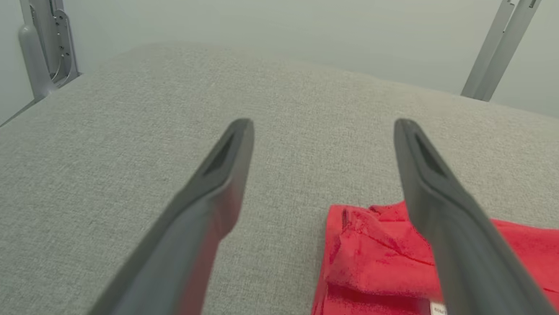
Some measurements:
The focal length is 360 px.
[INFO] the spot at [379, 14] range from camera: 70.2 cm
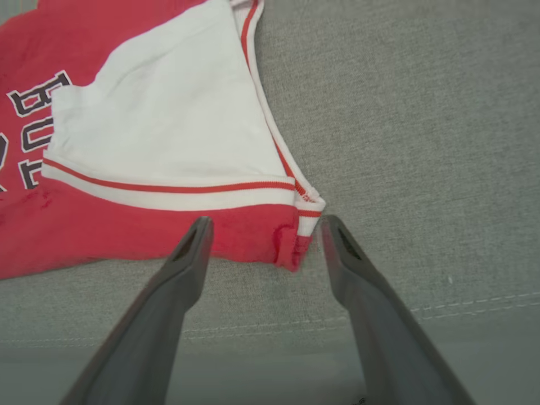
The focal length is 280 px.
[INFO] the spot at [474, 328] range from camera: 13.7 cm
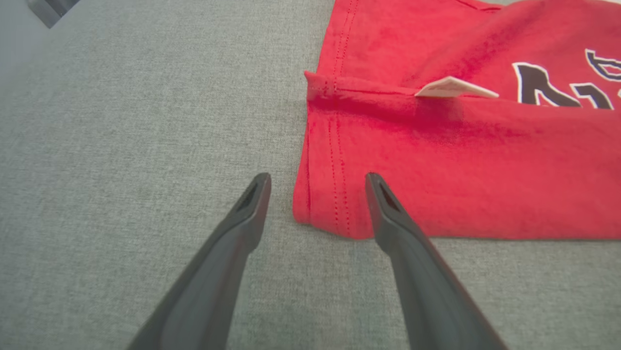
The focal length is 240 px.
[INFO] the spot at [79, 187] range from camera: 13.3 cm
